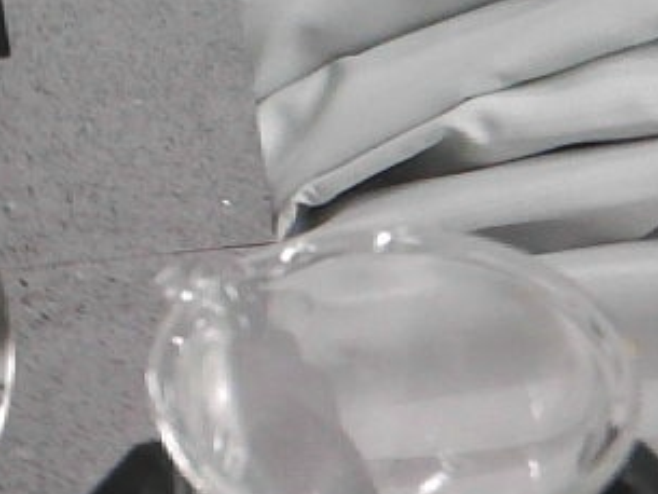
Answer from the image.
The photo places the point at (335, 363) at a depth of 0.130 m.
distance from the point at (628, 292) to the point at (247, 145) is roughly 0.228 m
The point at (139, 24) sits 0.524 m from the camera.
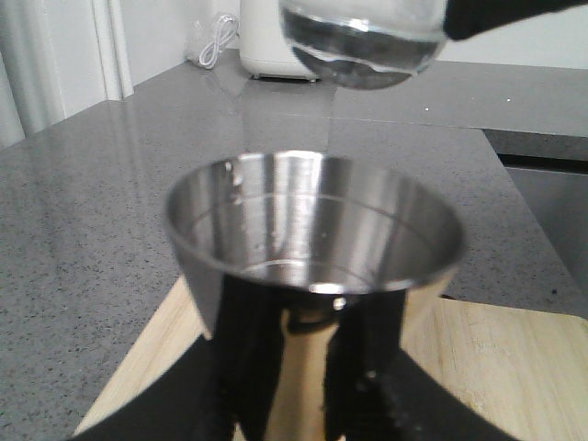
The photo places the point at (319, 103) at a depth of 0.813 m.
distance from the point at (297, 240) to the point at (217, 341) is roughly 0.036 m
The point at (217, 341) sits 0.062 m from the camera.
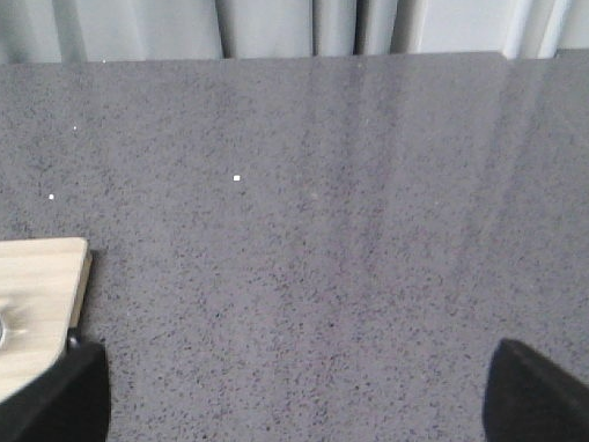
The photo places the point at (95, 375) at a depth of 0.107 m.
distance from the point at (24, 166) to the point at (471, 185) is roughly 0.392 m
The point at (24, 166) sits 0.505 m from the camera.
